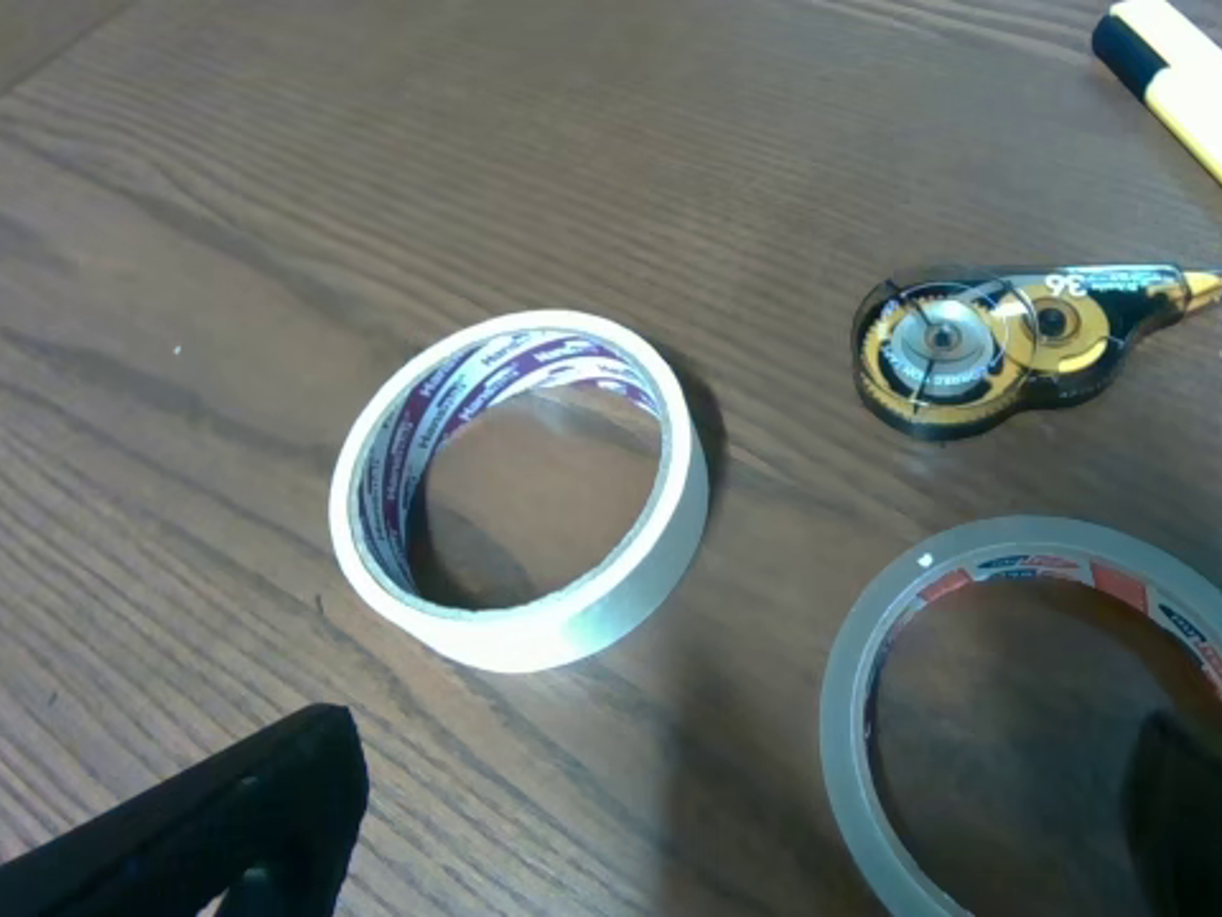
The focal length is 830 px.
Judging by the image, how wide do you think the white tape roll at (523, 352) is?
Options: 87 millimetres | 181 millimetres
87 millimetres

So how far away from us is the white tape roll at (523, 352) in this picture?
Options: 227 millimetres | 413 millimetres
227 millimetres

